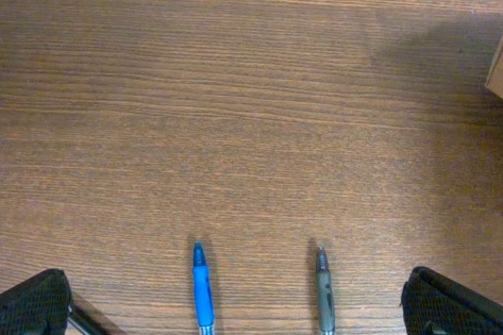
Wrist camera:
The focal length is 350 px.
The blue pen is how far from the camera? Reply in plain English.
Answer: 24.5 cm, roughly.
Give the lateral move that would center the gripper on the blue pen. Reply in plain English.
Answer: Probably 2.8 cm to the left.
